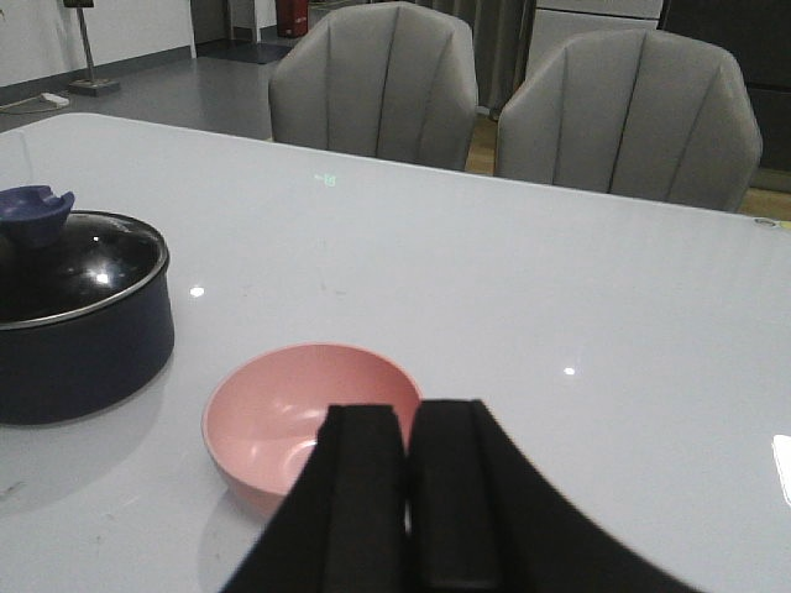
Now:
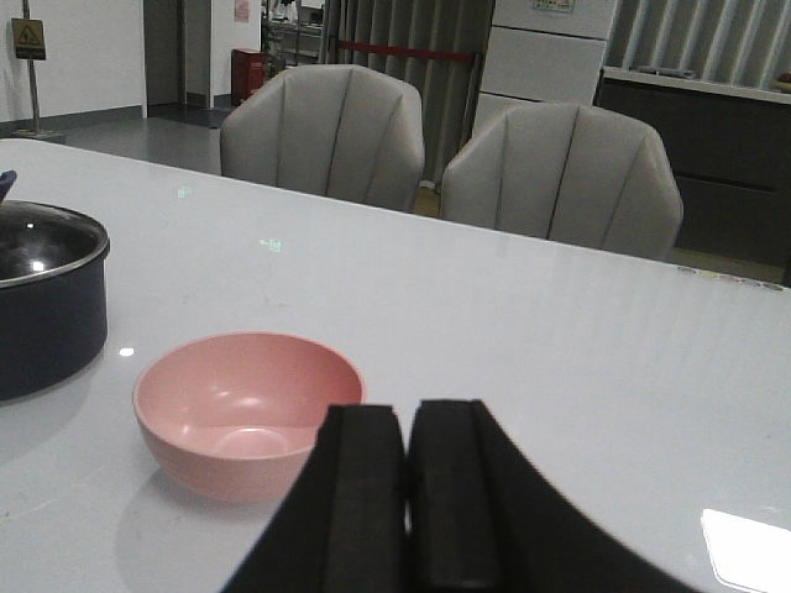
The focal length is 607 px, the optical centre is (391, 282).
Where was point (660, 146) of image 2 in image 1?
[737, 74]
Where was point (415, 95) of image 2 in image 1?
[467, 30]
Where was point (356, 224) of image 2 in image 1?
[409, 190]
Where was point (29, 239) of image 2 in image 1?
[92, 261]
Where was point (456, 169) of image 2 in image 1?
[513, 111]
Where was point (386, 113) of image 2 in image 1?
[436, 54]
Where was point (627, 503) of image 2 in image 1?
[694, 510]
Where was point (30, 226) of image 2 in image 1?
[94, 241]
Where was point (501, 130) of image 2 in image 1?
[560, 64]
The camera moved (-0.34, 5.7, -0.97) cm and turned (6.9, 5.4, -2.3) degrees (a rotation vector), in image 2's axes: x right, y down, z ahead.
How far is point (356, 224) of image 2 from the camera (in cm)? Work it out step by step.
Match in image 1: (409, 190)
Lens distortion: small
With the camera's turn undone = (409, 190) rotated by (-6.9, -5.4, 2.3) degrees = (354, 263)
Parallax in y = 263 − 224 = 39 px
Pixels from centre = 263 − 282 = -19 px
Depth = (focal length × move down − pixels from centre × move ahead) / parallax = (607 × 5.7 − (-19) × (-0.97)) / 39 = (3459.9 − 18.43) / 39 = 3441.47 / 39 = 88.2 cm
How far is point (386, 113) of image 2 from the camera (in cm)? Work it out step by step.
Match in image 1: (436, 54)
Lens distortion: small
With the camera's turn undone = (436, 54) rotated by (-6.9, -5.4, 2.3) degrees = (385, 136)
Parallax in y = 136 − 113 = 23 px
Pixels from centre = 136 − 282 = -146 px
Depth = (focal length × move down − pixels from centre × move ahead) / parallax = (607 × 5.7 − (-146) × (-0.97)) / 23 = (3459.9 − 141.62) / 23 = 3318.28 / 23 = 144.3 cm
